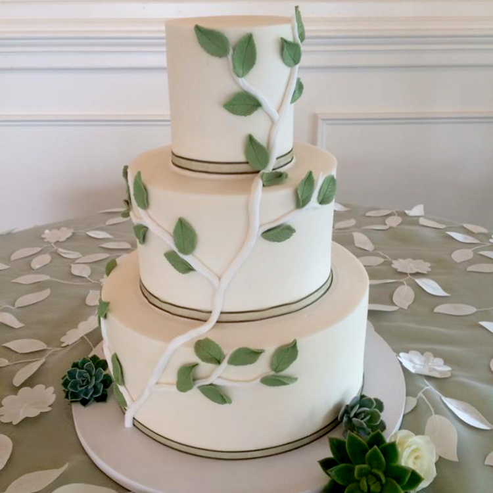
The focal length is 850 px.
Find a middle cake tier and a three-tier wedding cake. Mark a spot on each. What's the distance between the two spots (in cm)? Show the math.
Middle cake tier: pixel (227, 234), depth ≈ 95.8 cm
Three-tier wedding cake: pixel (233, 257), depth ≈ 96.8 cm
Offset in the image plane ≈ 2.7 cm
Depth offset = 96.8 − 95.8 = 1.0 cm
Straight-line distance = √(offset in the image plane² + depth offset²) = √(2.7² + 1.0²) = 2.9 cm
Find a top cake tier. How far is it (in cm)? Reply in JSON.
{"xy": [217, 87], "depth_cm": 94.6}
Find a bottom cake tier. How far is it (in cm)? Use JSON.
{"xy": [247, 385], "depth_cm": 97.7}
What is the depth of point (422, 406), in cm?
110.7
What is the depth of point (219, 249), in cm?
96.7
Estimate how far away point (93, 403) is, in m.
1.113
